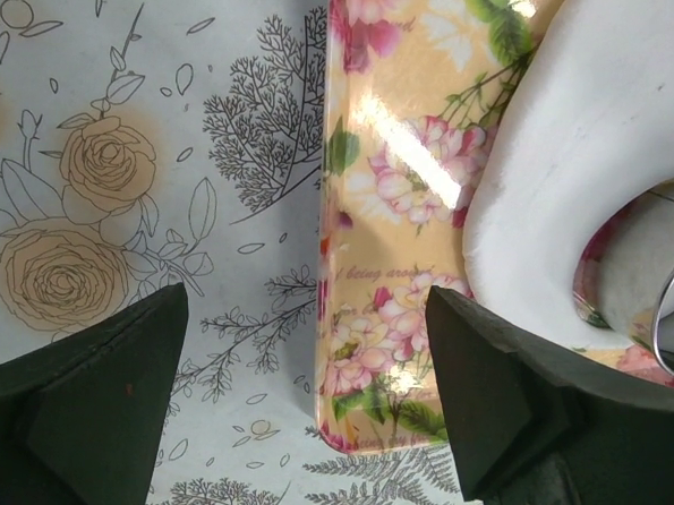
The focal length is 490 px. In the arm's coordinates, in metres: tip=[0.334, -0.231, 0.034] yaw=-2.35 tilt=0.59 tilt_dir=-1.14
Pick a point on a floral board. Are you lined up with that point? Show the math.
Floral board: at (436, 23)
Spot straight below the gripper: (292, 271)
Offset right in the picture ≈ 0.043 m
Offset up in the picture ≈ 0.080 m
Picture right, in the arm's axes = (cos(yaw), sin(yaw)) = (cos(-2.35), sin(-2.35)) = (-0.703, -0.711)
Picture up, in the arm's axes = (-sin(yaw), cos(yaw)) = (0.711, -0.703)
Move = offset right × picture right + offset up × picture up = 0.043 × (-0.703, -0.711) + 0.080 × (0.711, -0.703) = (0.027, -0.087) m
Goal = tip + move = (0.334, -0.231) + (0.027, -0.087) = (0.361, -0.318) m
Distance to move = √(0.027² + (-0.087)²) = 0.091 m
Lined up (within 0.02 m)? 0.091 ≥ 0.02, so no
